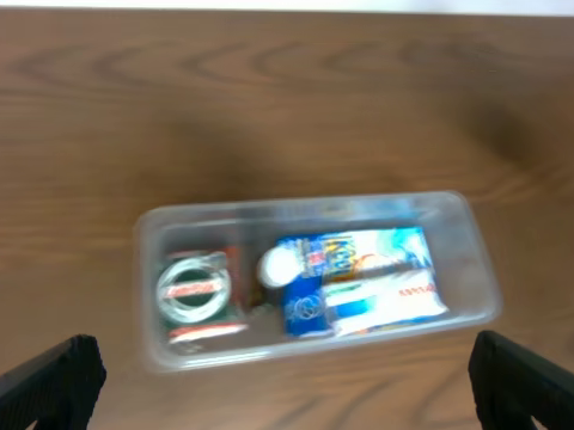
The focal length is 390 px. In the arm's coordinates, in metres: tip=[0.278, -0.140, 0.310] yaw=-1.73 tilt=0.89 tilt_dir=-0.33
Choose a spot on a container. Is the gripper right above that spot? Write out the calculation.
Container: at (245, 225)
Spot straight below the gripper: (209, 377)
Offset right in the image ~ 0.023 m
Offset up in the image ~ 0.145 m
Image right, in the arm's axes = (cos(yaw), sin(yaw)) = (cos(-1.73), sin(-1.73)) = (-0.159, -0.987)
Image up, in the arm's axes = (-sin(yaw), cos(yaw)) = (0.987, -0.159)
Move = offset right * image right + offset up * image up = 0.023 * (-0.159, -0.987) + 0.145 * (0.987, -0.159) = (0.139, -0.046) m
Target = tip + move = (0.278, -0.140) + (0.139, -0.046) = (0.417, -0.186) m
Length of the move = sqrt(0.139**2 + (-0.046)**2) = 0.146 m
Lined up (within 0.02 m)? 0.146 >= 0.02, so no
